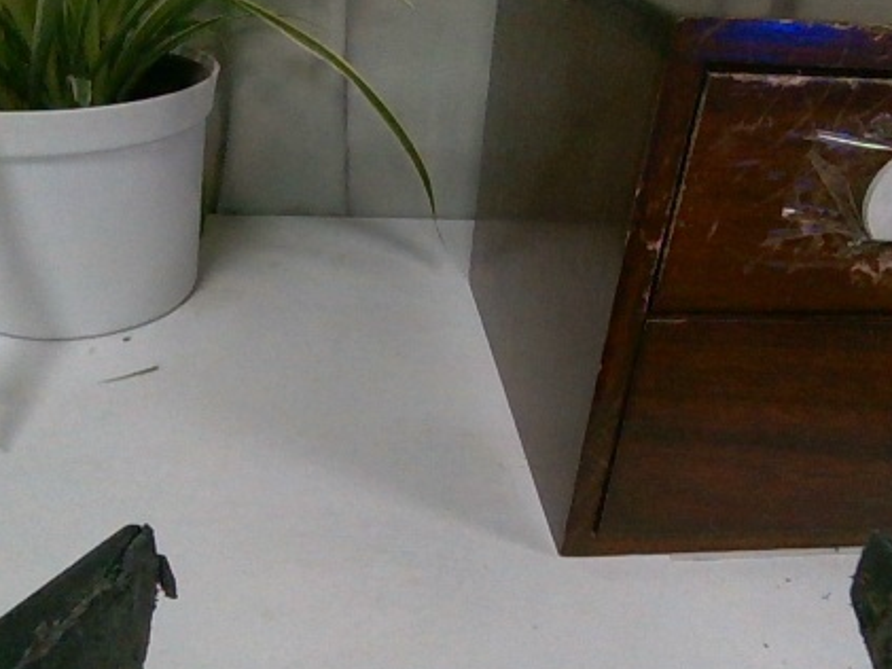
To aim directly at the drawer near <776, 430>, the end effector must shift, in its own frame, down.
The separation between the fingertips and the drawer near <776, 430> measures 9.5 inches.
